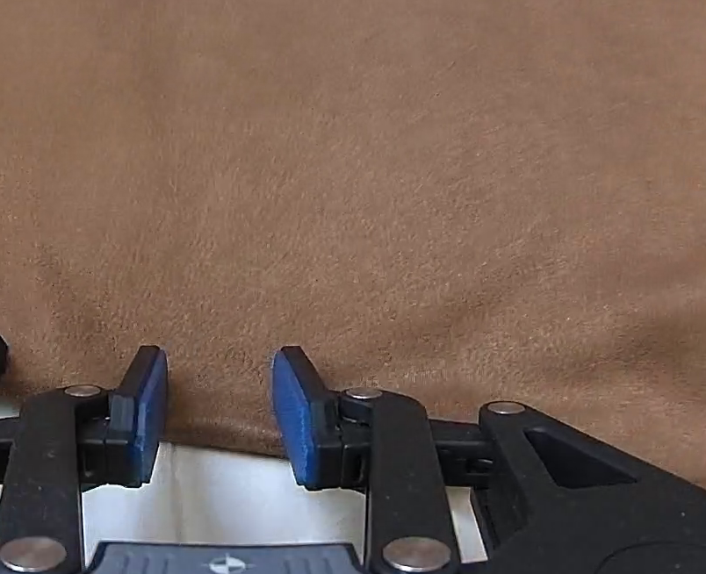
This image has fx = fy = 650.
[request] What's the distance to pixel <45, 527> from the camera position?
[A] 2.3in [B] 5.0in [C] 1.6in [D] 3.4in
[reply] A
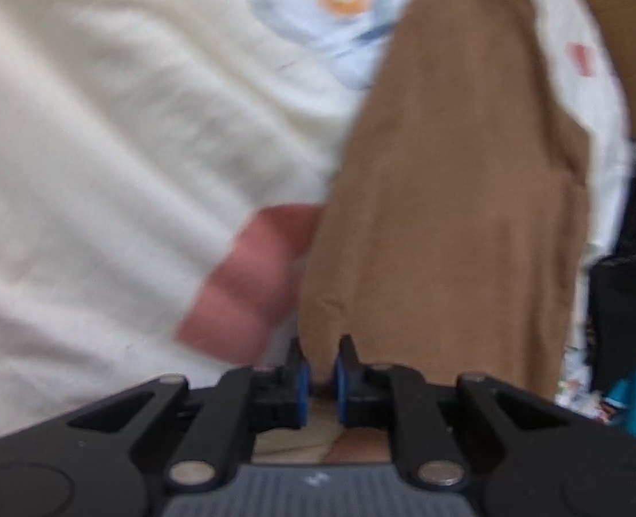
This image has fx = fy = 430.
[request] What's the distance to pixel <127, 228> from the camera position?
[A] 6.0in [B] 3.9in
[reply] A
